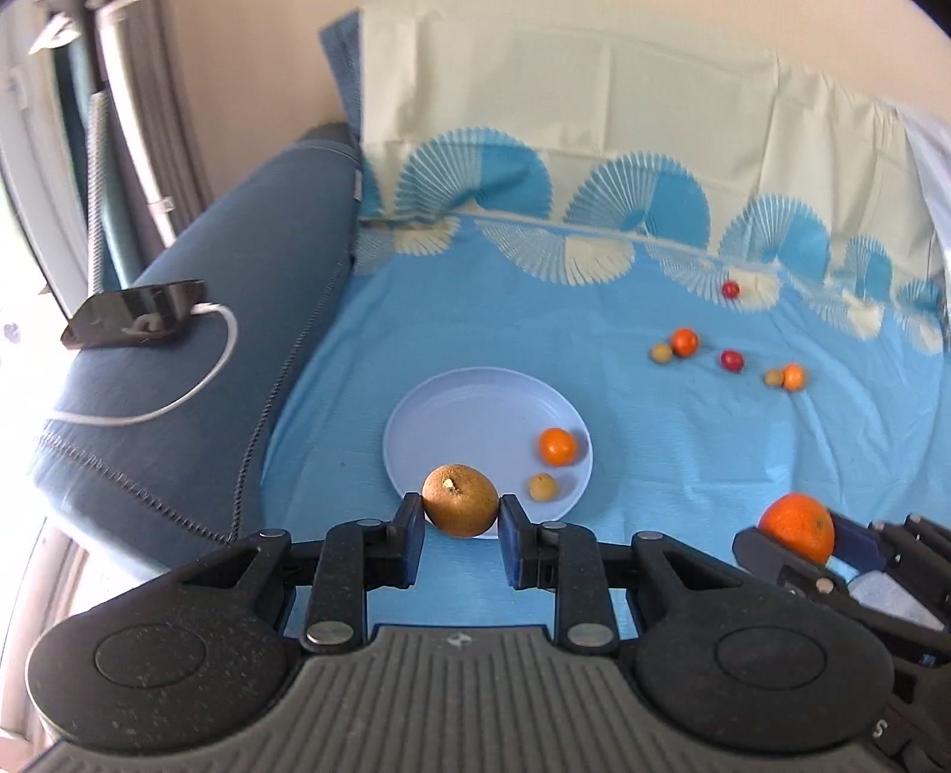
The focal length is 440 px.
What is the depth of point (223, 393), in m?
0.338
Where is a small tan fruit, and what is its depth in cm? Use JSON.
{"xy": [543, 487], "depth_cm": 38.3}
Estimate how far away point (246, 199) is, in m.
0.483
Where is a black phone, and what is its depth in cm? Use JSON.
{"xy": [134, 312], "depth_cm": 30.9}
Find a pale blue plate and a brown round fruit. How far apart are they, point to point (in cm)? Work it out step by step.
Pale blue plate: at (452, 416), depth ≈ 44.8 cm
Brown round fruit: at (460, 499), depth ≈ 13.4 cm
Gap across the image ≈ 1.7 cm
Depth gap = 44.8 - 13.4 = 31.4 cm
Distance = √(gap across the image² + depth gap²) = √(1.7² + 31.4²) = 31.4 cm
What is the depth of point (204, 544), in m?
0.279
